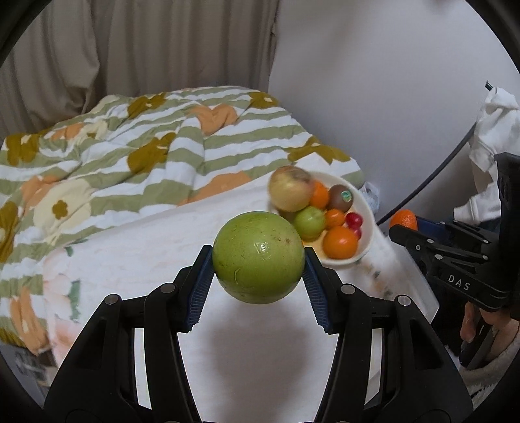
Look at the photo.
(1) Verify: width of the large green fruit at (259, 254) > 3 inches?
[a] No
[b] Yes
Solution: [a]
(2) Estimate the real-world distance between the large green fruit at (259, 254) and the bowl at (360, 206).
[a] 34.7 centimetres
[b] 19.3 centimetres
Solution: [a]
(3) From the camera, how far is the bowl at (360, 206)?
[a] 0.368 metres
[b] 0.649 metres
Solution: [a]
